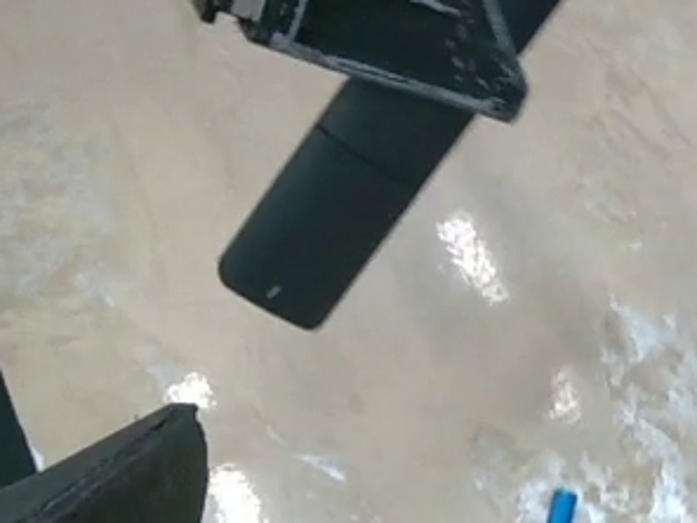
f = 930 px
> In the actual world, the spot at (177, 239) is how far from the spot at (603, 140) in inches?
8.5
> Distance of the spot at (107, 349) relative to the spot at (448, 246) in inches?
6.7
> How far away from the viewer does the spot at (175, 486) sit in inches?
5.3
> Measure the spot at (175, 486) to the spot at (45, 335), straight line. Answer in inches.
14.1
